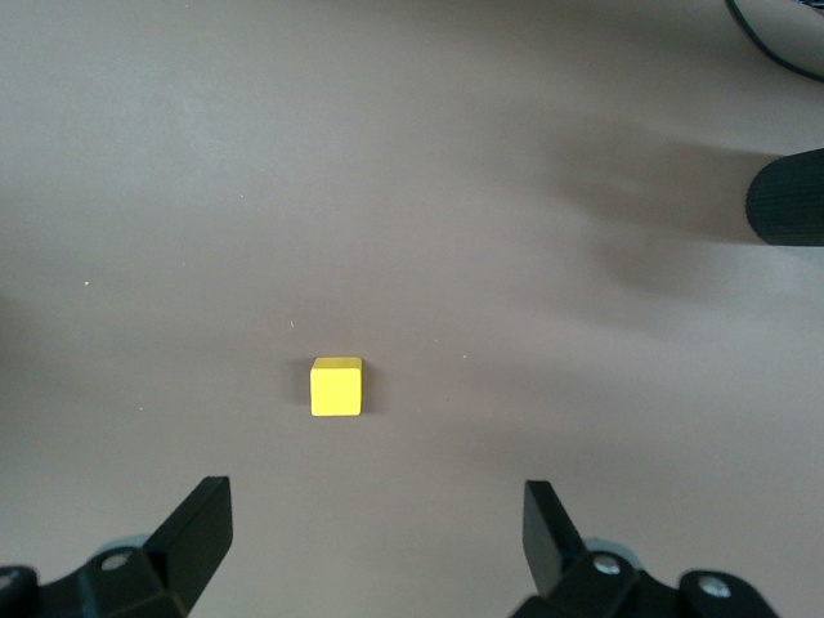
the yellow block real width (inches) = 2.1
